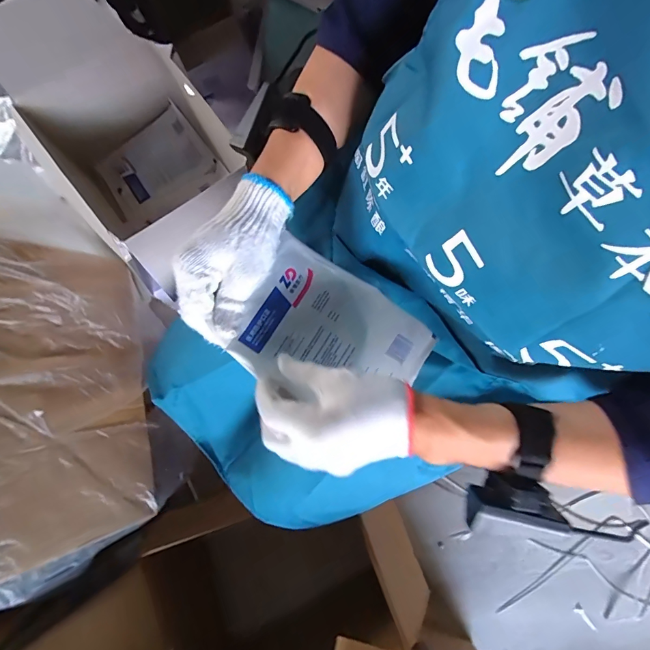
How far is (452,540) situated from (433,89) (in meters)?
0.996

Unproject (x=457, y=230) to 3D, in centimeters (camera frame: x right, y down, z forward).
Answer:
(9.2, -6.5, 26.4)

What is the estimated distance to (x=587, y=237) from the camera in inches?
7.83

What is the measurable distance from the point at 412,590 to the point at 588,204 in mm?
738

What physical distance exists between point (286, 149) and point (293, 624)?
0.867m

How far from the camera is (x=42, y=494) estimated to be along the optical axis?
44.6 centimetres

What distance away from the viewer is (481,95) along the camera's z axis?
0.706 feet

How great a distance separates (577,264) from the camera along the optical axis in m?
0.210

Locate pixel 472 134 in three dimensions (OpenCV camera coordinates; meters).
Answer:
(0.089, -0.115, 0.230)

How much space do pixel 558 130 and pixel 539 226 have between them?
50 millimetres

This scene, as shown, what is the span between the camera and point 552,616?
0.903 meters

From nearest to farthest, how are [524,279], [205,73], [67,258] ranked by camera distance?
[524,279]
[67,258]
[205,73]

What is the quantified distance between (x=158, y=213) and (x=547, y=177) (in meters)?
0.635

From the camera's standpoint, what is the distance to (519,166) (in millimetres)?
222

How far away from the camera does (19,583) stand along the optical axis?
41.6cm

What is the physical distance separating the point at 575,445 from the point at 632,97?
0.234 m

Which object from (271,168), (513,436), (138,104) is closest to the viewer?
(513,436)

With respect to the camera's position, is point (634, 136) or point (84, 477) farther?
point (84, 477)

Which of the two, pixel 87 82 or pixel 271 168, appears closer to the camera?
pixel 271 168

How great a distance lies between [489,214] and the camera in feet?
0.797

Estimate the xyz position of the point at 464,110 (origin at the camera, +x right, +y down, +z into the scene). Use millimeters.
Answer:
(82, -126, 225)

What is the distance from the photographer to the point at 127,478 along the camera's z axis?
0.528 meters
